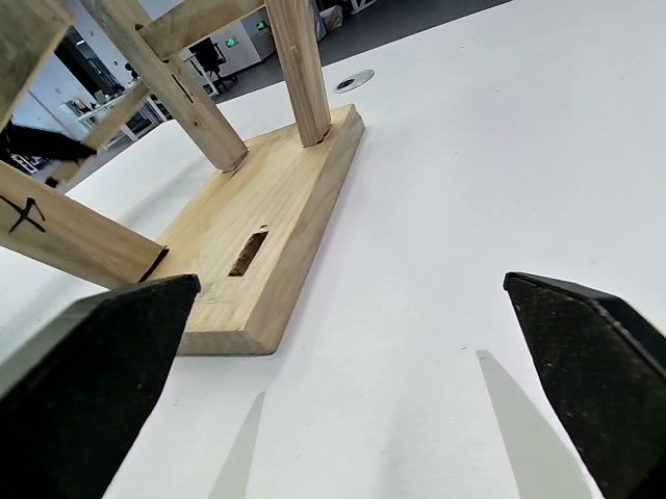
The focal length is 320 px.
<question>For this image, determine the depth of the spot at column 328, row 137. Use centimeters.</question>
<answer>26.1</answer>
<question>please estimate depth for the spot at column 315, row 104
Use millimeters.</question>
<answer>247</answer>
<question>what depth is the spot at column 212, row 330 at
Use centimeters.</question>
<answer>15.3</answer>
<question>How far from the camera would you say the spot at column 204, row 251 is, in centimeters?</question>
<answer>21.2</answer>
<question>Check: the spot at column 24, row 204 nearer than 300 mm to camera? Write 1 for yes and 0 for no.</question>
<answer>1</answer>
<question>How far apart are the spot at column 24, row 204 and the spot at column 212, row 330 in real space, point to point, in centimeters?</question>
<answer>12.2</answer>
